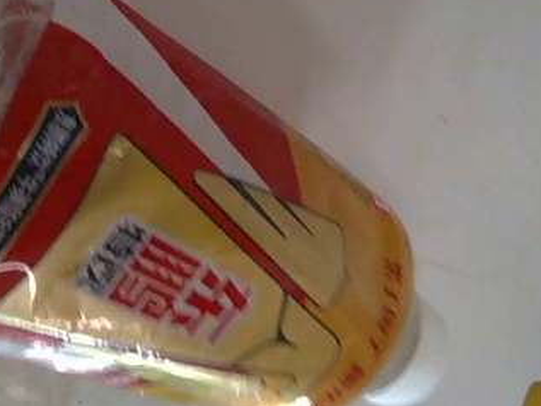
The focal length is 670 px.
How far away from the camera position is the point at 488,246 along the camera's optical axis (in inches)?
9.09

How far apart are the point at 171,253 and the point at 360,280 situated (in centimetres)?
4.1

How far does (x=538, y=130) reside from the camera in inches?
8.62

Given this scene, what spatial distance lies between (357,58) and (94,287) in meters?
0.104

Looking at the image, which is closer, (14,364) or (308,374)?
(308,374)

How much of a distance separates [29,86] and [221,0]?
0.076 m

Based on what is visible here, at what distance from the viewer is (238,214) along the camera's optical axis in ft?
0.331

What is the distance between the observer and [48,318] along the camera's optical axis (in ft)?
0.300

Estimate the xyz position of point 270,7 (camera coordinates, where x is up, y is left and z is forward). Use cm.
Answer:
(4.5, 0.0, 15.4)

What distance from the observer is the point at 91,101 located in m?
0.083

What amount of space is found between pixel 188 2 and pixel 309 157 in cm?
4.9

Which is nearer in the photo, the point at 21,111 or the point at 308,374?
the point at 21,111

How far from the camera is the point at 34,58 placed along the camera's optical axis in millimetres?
79

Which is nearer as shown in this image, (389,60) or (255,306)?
(255,306)

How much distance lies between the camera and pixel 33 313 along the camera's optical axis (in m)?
0.090

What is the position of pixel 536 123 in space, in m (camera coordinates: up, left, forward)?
(0.025, -0.080, 0.217)

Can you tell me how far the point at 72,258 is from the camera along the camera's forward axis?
88 millimetres

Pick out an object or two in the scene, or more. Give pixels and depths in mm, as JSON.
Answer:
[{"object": "red-and-yellow labelled bottle", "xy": [137, 255], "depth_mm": 94}]
